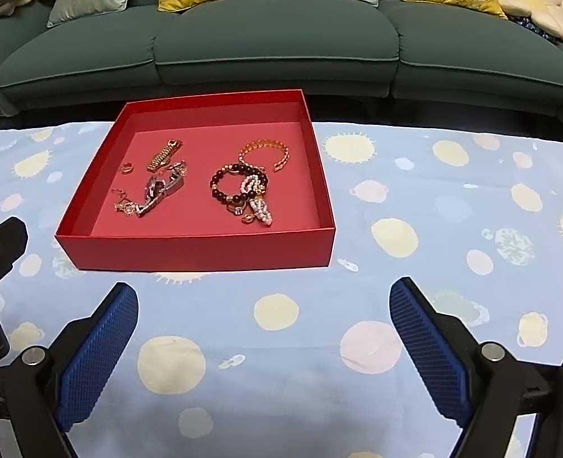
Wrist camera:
[INFO] closer to camera (the red open box at 199,253 vs the silver watch at 163,189): The red open box.
[INFO] the spot at 161,29 vs the blue planet-print cloth at 457,225 nearer camera: The blue planet-print cloth at 457,225.
[INFO] camera-to-spot at 452,31 distance: 804 millimetres.
[INFO] which farther the spot at 367,204 or the spot at 292,234: The spot at 367,204.
